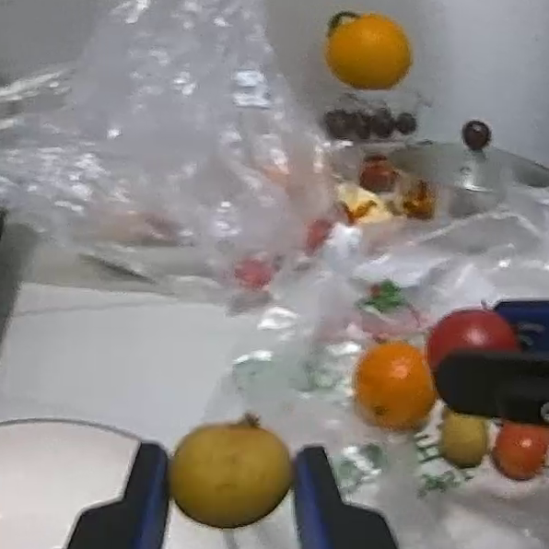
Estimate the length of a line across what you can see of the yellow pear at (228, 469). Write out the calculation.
Physical span ≈ 2.3 cm
Opposite edges: (219, 423), (240, 527)
Span in the image = √((240 − 219)² + (527 − 423)²) = 106 px
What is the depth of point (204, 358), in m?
0.353
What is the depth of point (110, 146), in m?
0.356
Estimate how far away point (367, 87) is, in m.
0.578
